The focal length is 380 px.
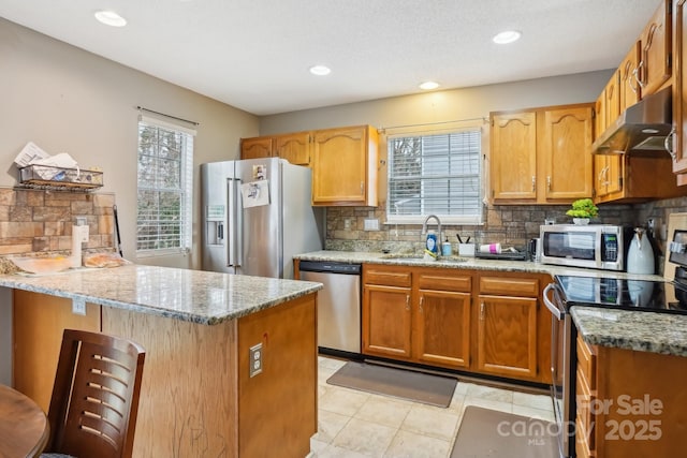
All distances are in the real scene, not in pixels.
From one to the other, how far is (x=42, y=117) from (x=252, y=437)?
2509 mm

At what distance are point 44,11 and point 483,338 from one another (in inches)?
144

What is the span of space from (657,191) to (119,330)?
308 cm

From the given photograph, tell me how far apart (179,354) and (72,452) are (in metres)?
0.47

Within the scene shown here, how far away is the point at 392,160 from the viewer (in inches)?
153

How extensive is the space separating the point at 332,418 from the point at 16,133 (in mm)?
2728

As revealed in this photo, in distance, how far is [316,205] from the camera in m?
3.91

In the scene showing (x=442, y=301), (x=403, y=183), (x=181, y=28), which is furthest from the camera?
(x=403, y=183)

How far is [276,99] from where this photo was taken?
3928 millimetres

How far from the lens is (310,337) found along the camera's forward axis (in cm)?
196

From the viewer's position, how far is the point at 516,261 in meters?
3.14

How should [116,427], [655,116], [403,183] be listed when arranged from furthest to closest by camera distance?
1. [403,183]
2. [655,116]
3. [116,427]

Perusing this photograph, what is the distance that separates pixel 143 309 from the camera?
152 cm

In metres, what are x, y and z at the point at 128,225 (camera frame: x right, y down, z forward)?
(-1.77, -0.03, 3.11)

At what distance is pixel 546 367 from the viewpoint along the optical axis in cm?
274

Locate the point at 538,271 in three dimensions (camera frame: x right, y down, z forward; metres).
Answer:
(1.39, 0.31, 2.71)

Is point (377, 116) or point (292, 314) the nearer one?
point (292, 314)

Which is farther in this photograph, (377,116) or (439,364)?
(377,116)

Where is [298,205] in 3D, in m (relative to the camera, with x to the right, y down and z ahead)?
(-0.43, -0.23, 3.69)

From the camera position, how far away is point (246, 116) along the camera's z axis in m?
4.39

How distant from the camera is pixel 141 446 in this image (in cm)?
178

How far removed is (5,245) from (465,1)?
314cm

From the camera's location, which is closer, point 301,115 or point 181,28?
point 181,28
